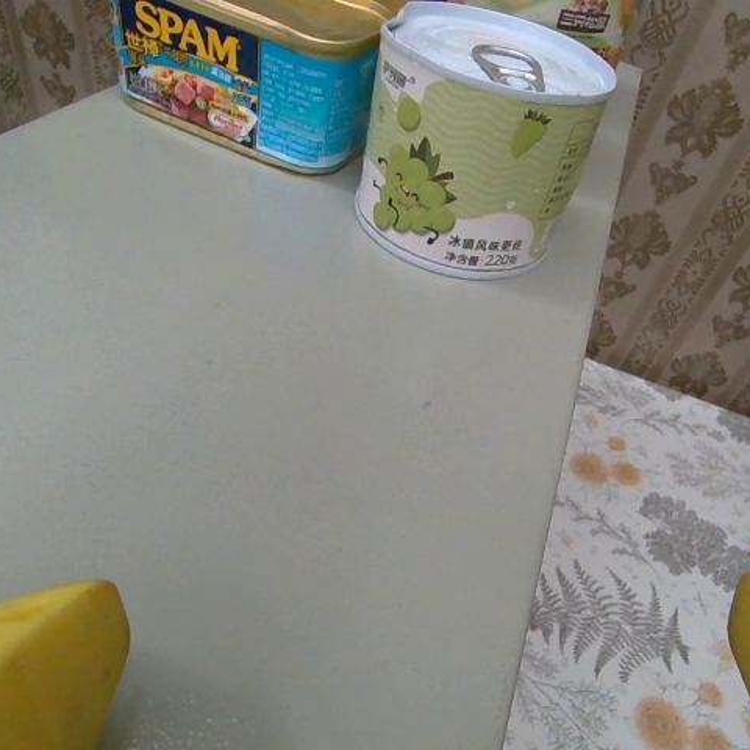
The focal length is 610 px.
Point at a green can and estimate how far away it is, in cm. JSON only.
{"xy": [480, 141], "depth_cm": 17.2}
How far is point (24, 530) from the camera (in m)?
0.114
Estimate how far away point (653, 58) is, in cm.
54.0
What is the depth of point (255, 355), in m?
0.159
